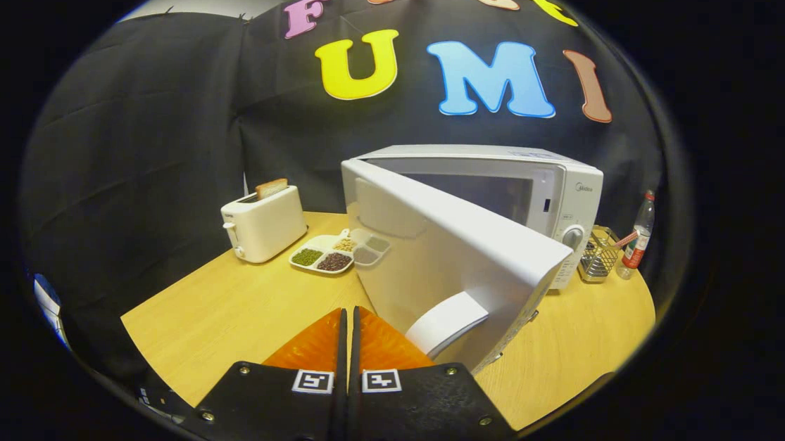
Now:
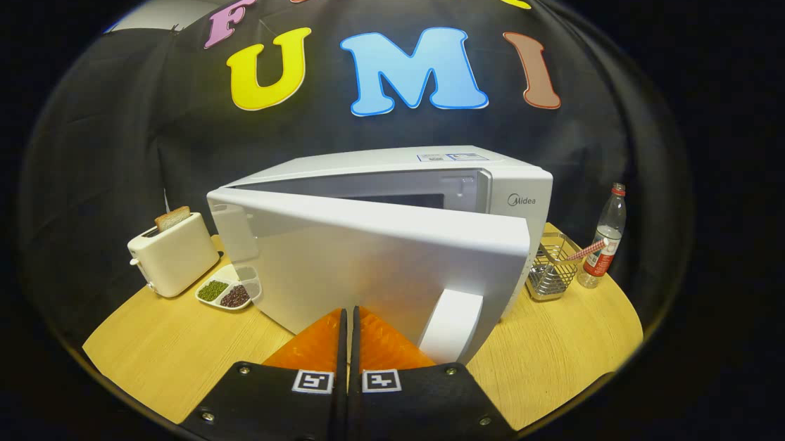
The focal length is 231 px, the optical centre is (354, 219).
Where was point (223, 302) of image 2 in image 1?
[320, 266]
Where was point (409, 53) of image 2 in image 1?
[488, 63]
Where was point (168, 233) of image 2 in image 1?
[269, 201]
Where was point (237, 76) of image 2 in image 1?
[328, 67]
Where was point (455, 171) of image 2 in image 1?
[540, 164]
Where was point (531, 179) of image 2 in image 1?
[592, 174]
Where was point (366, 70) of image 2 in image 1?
[452, 75]
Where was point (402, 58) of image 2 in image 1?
[482, 67]
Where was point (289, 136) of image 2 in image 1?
[381, 127]
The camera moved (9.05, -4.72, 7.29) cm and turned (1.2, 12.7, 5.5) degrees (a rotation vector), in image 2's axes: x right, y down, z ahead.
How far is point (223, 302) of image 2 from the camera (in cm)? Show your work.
Same point in image 1: (320, 266)
Lens distortion: too large to triangulate
Depth by eye ≈ 36.5 cm
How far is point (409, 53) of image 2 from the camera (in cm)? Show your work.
Same point in image 1: (488, 63)
Lens distortion: too large to triangulate
Depth by eye ≈ 42.5 cm
